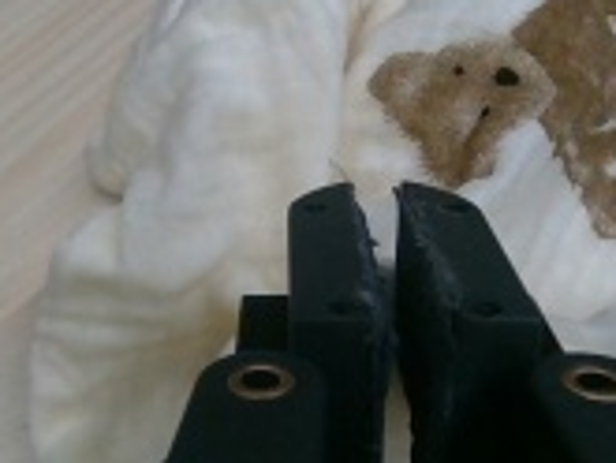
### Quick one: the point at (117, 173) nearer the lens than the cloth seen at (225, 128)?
nope

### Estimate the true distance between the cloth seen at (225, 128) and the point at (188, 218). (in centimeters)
A straight line from the cloth seen at (225, 128) to the point at (188, 218) would be 2 centimeters long.

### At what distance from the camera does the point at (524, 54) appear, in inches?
From the lens, the point at (524, 54) is about 7 inches away.

